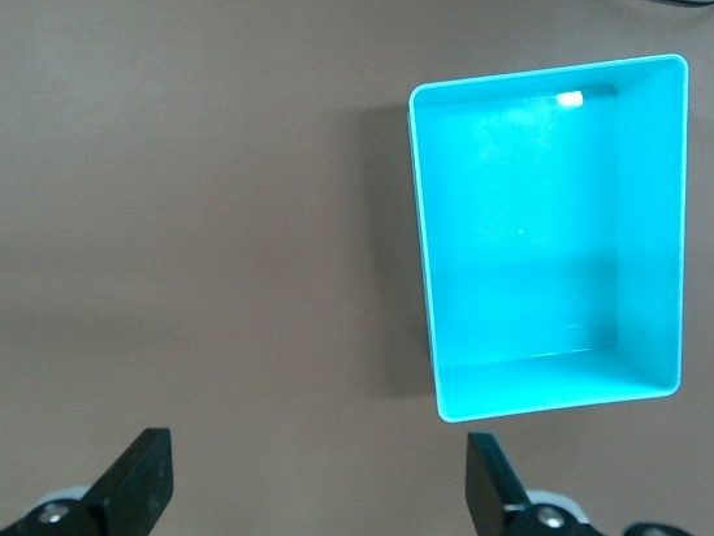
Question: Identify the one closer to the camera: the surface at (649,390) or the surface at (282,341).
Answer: When the surface at (649,390) and the surface at (282,341) are compared by distance to the camera, the closer is the surface at (649,390).

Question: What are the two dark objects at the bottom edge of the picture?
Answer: The gripper's fingers

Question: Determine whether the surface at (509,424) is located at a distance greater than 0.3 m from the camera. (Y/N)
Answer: Y

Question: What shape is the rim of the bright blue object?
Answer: It is a rectangle with rounded corners.

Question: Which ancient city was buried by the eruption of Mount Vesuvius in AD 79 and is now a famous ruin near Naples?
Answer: Pompeii

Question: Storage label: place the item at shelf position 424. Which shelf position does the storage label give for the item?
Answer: The label gives shelf position 424.

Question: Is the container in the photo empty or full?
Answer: Empty

